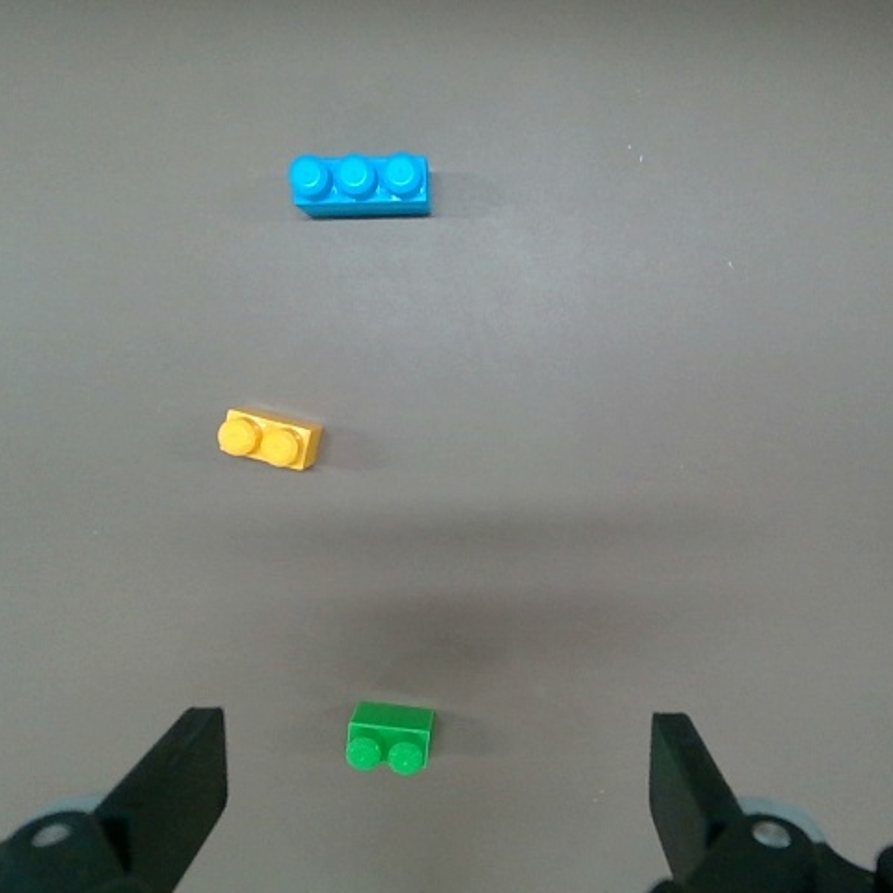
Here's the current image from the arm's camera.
Prompt: If the gripper's shell got scuffed by the yellow block at (268, 439), which side, left or right in the camera's view, would the scuff least likely be on?
Response: Right.

Prompt: If the robot collected items in top-down order as shown in the photo, which of the yellow block at (268, 439) or the blue three-stud brick at (361, 183) would be collected later?
Response: The yellow block.

